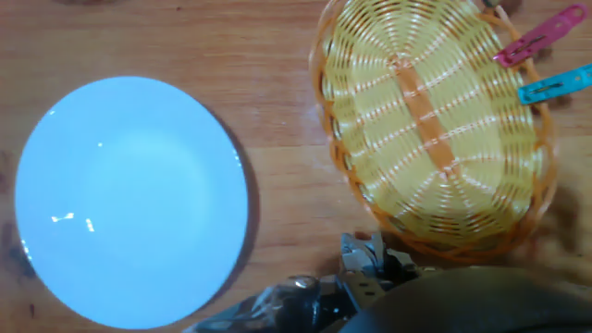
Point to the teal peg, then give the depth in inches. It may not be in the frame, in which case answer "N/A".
column 554, row 85, 11.2 inches
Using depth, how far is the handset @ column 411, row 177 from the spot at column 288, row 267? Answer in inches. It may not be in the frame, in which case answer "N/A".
N/A
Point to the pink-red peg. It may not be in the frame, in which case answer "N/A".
column 532, row 42
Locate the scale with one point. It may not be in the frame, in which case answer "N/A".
N/A
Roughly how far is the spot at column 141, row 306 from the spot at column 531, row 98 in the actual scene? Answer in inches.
13.3 inches
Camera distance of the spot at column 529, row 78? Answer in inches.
11.8 inches
